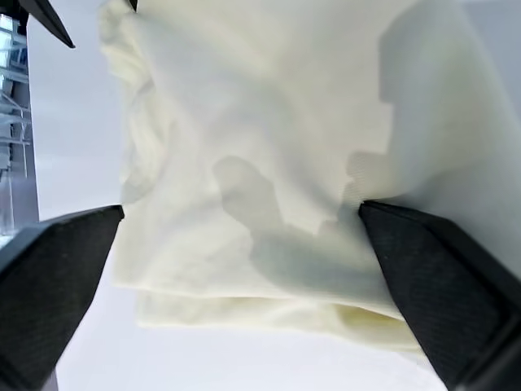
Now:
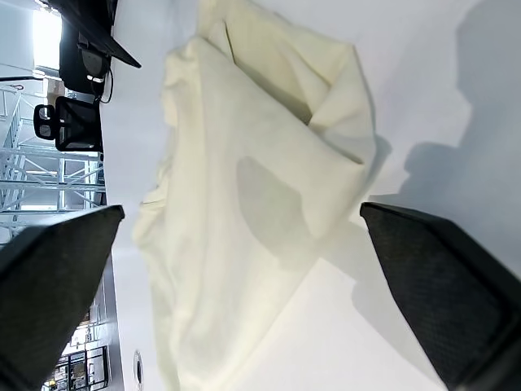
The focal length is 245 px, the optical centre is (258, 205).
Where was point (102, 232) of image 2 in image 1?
on the gripper
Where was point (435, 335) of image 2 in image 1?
on the gripper
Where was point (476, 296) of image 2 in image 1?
on the gripper
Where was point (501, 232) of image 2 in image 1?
out of view
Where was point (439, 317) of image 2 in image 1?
on the gripper
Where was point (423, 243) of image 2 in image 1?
on the gripper
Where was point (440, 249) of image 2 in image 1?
on the gripper
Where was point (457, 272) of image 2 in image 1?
on the gripper
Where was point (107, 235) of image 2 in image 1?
on the gripper
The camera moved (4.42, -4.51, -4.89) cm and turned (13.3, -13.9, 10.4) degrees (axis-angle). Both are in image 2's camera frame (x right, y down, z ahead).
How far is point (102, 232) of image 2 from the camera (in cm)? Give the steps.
In image 1: it moves with the camera, so can't triangulate
Estimated depth ≈ 8.6 cm
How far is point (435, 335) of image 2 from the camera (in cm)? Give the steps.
In image 1: it moves with the camera, so can't triangulate
Estimated depth ≈ 6.2 cm
